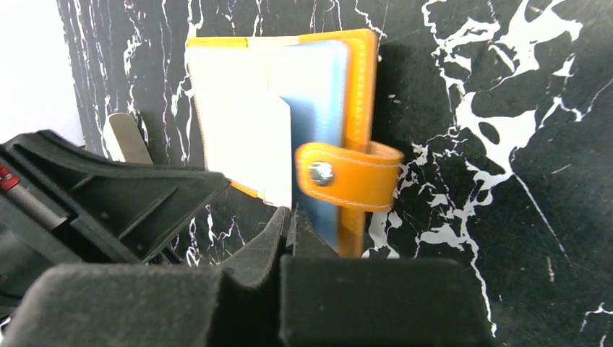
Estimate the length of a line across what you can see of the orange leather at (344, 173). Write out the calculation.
Physical size ≈ 2.4 cm
Edge pixels: (338, 205), (350, 150)
Size in the image = √((350 − 338)² + (205 − 150)²) = 56 px
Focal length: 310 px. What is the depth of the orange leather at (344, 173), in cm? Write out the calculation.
Depth = focal length × physical size / size in the image = 310 × 2.4 / 56 = 13.3 cm
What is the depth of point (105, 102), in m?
0.418
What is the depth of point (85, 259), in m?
0.178
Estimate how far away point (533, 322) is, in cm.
12.3
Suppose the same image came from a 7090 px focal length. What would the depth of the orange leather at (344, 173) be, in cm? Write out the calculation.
Depth = focal length × physical size / size in the image = 7090 × 2.4 / 56 = 303.9 cm
